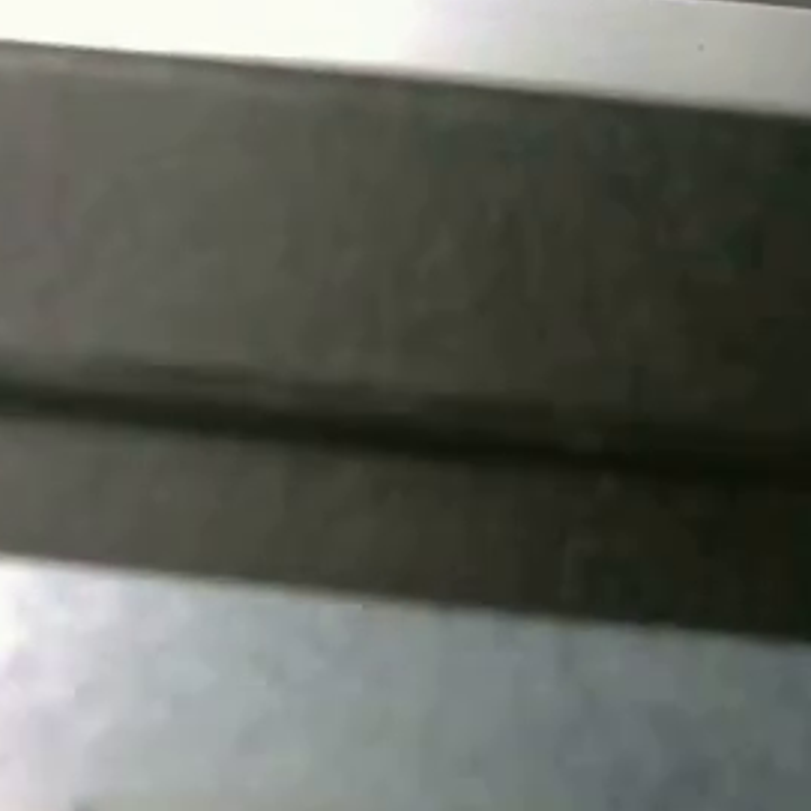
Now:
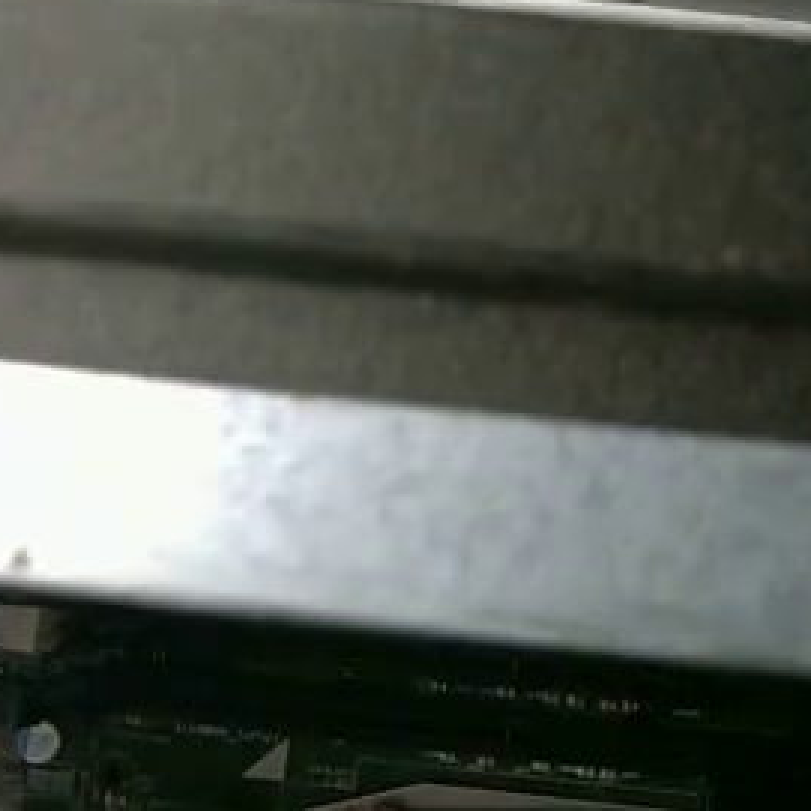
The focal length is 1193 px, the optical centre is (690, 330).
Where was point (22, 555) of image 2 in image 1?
out of view
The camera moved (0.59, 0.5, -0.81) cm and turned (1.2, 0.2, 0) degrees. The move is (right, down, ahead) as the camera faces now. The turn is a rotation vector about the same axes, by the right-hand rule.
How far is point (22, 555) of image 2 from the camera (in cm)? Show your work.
Match in image 1: out of view, so can't triangulate
Estimated depth: about 3.5 cm
